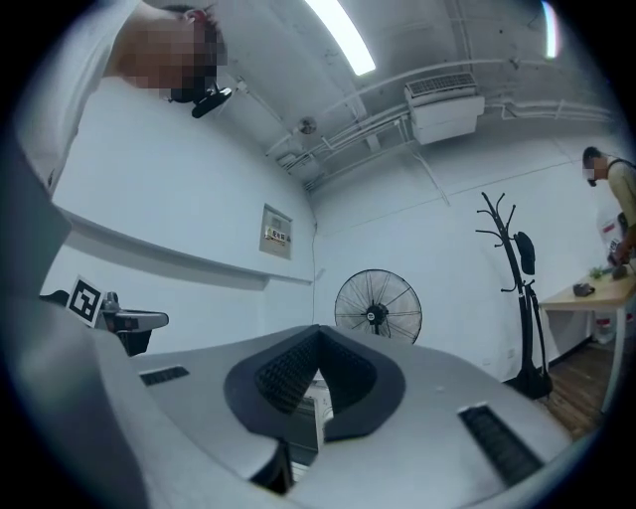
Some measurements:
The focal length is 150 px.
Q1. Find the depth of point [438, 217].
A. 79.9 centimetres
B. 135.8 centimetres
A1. B. 135.8 centimetres

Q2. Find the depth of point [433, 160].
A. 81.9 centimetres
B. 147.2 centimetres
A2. B. 147.2 centimetres

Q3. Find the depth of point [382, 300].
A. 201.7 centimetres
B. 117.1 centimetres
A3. B. 117.1 centimetres

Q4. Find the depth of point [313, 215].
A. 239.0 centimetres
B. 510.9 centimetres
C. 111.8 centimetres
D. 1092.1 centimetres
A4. A. 239.0 centimetres

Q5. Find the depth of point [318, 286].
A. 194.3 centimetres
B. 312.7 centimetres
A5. A. 194.3 centimetres

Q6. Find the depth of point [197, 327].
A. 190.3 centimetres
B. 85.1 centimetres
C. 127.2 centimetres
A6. B. 85.1 centimetres

